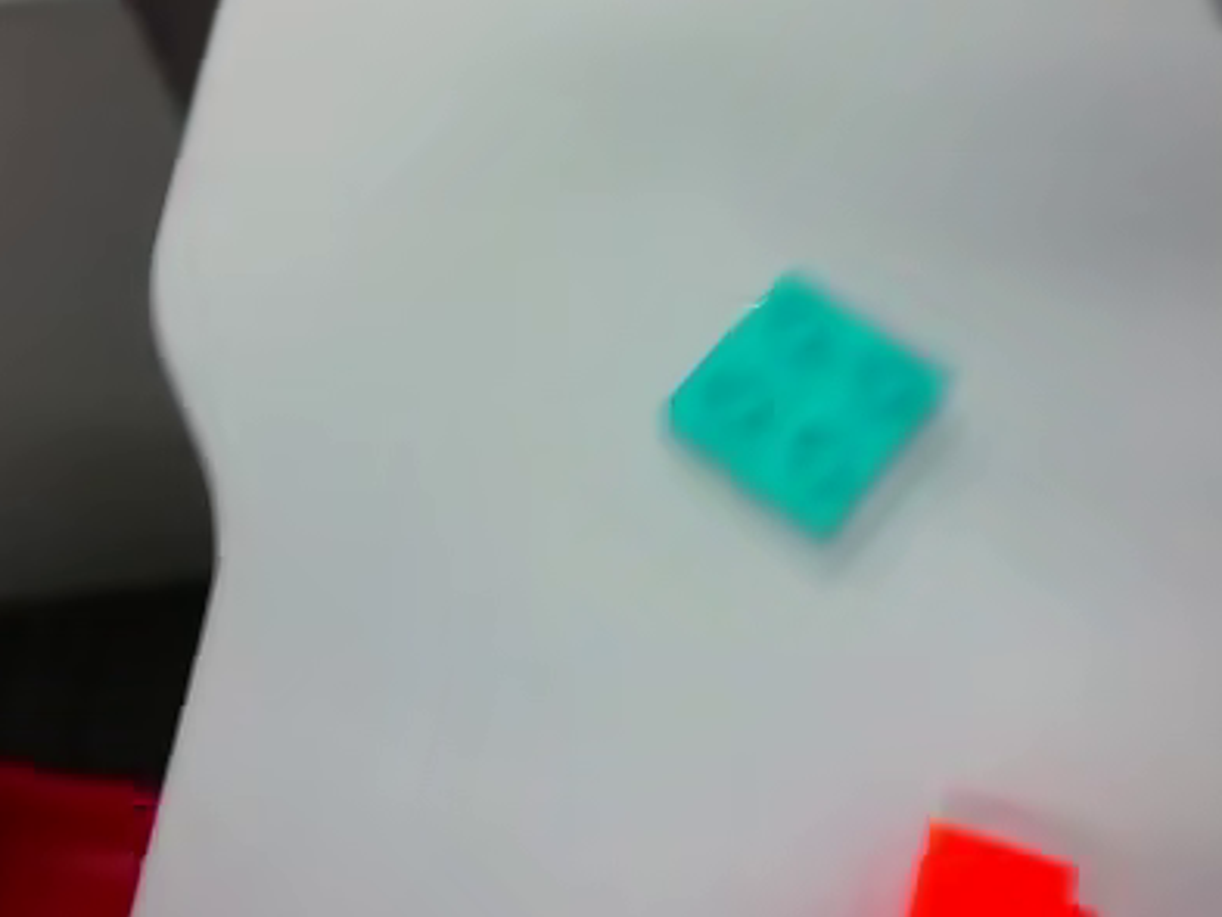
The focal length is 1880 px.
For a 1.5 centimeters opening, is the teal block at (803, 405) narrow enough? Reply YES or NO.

NO

